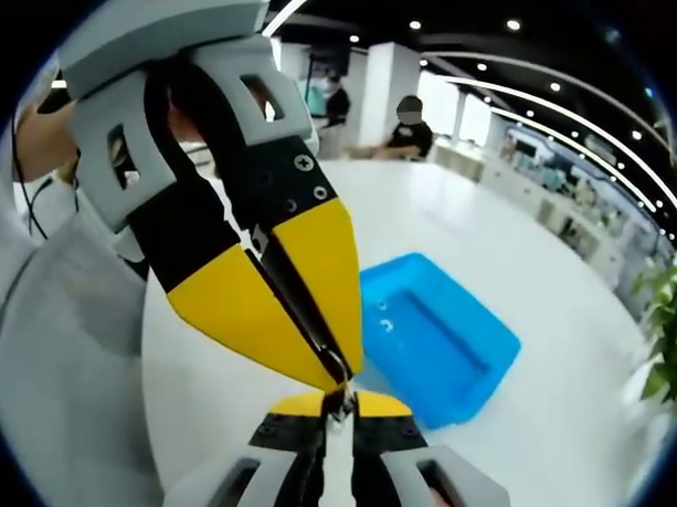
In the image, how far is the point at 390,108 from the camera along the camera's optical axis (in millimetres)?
3165

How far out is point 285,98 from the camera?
0.069 metres

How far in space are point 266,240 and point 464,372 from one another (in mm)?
243

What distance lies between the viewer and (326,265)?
6.5cm

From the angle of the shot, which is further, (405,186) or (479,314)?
(405,186)

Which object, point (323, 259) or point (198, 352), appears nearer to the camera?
point (323, 259)

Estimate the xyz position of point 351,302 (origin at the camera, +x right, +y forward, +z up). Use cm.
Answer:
(0.4, 6.6, -1.4)

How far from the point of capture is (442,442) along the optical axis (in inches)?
5.59

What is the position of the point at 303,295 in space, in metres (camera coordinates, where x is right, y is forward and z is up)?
(-0.010, 0.065, -0.012)

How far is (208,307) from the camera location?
5.0 cm

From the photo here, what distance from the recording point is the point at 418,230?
45.1 centimetres

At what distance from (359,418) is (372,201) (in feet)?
1.669

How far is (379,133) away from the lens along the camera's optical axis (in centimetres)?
339.0

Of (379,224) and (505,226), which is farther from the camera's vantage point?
(505,226)

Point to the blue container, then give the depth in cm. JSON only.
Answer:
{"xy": [435, 342], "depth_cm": 23.3}

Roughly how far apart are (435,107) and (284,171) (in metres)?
5.366

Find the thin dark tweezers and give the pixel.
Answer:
[297, 308]

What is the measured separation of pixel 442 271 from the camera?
0.826 feet

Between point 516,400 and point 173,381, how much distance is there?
366 millimetres
